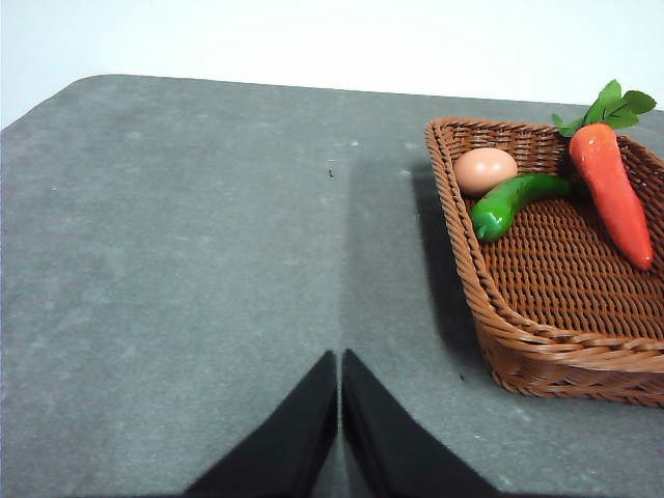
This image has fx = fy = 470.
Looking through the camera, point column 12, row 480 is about 20.2cm away.
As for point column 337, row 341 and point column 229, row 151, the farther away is point column 229, row 151.
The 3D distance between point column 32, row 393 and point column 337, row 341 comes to 16.1cm.
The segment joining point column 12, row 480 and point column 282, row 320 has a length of 15.1cm.
